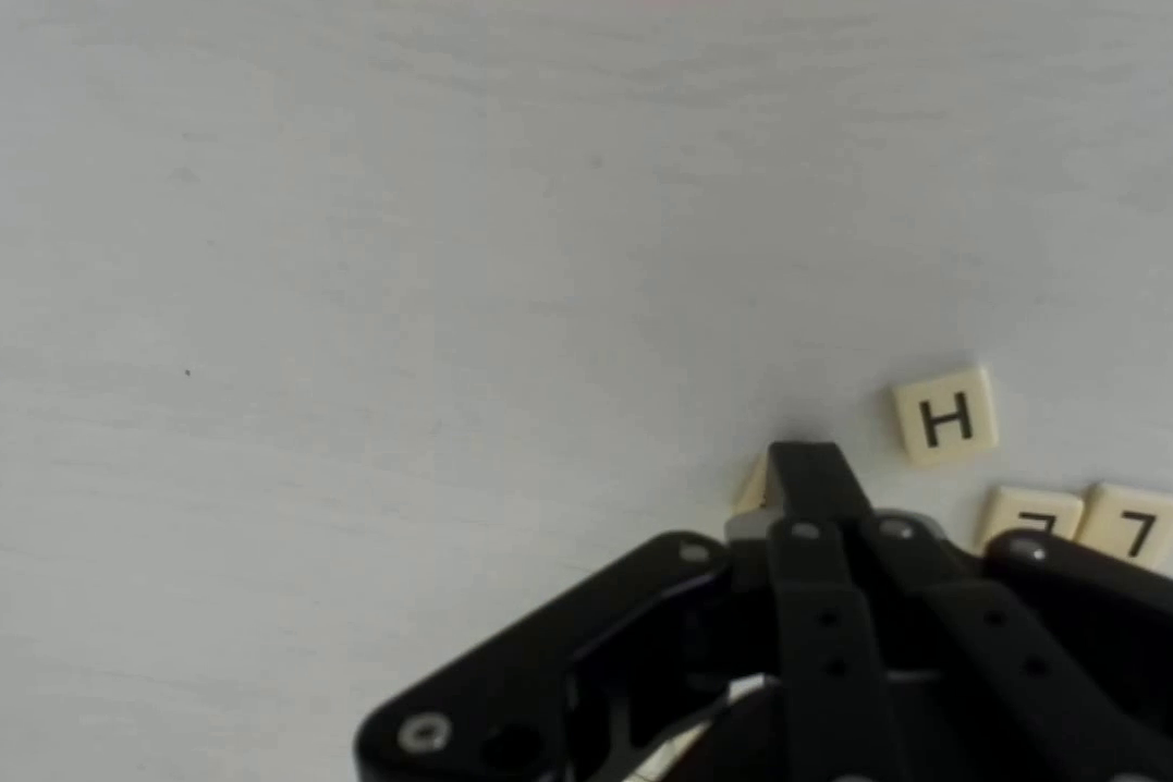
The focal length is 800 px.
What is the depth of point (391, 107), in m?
0.15
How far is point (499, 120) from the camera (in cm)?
14.8
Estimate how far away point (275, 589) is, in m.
0.20
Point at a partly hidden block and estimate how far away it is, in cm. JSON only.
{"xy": [1036, 510], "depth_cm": 17.4}
